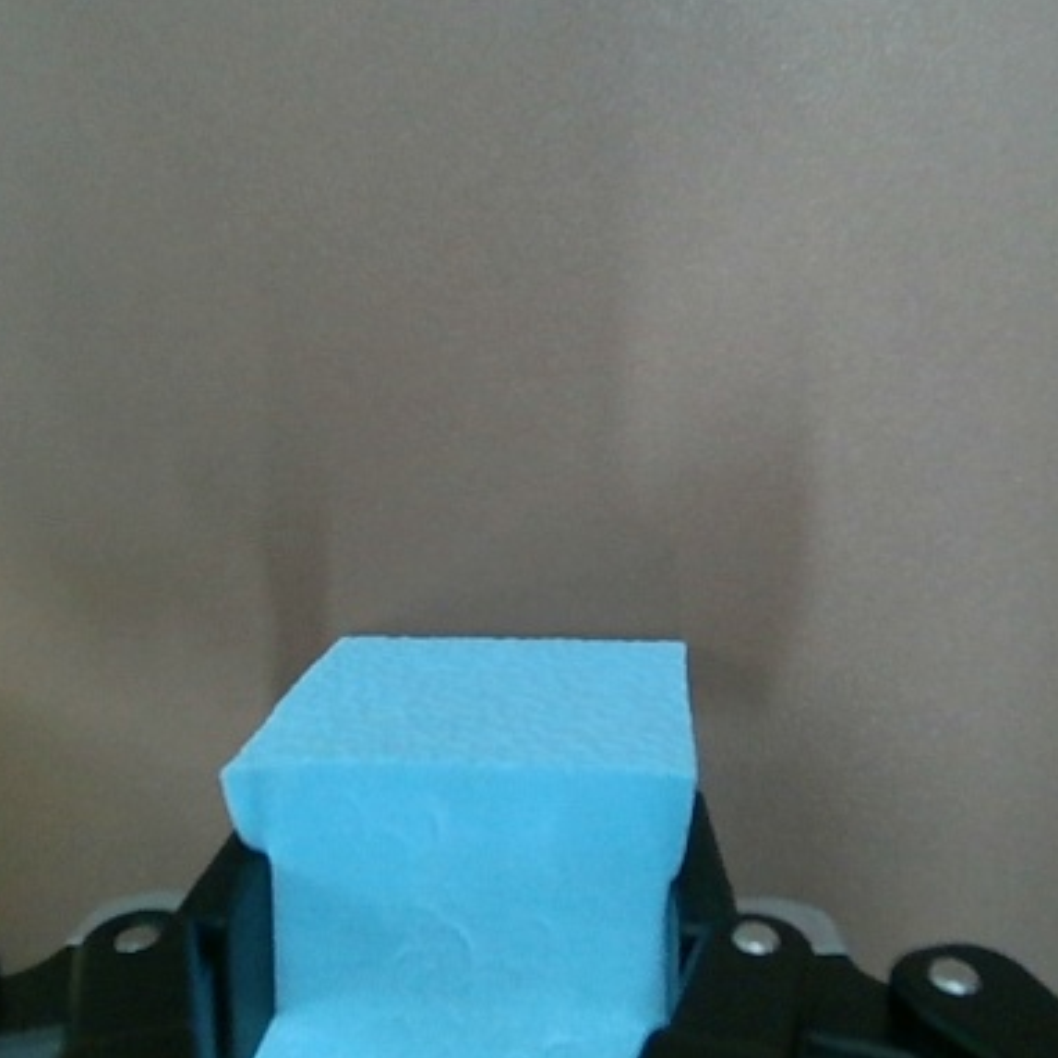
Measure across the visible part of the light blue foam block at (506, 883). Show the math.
Physical size ≈ 5.0 cm
Edges: (272, 883), (671, 883)
Size in the image = 671 - 272 = 399 px
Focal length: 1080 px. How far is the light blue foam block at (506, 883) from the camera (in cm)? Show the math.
Depth = focal length * physical size / size in the image = 1080 * 5.0 / 399 = 13.5 cm
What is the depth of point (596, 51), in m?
0.177
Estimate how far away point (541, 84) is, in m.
0.178
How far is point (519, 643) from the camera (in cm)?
18.0
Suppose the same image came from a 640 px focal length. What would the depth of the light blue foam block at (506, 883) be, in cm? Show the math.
Depth = focal length * physical size / size in the image = 640 * 5.0 / 399 = 8.0 cm
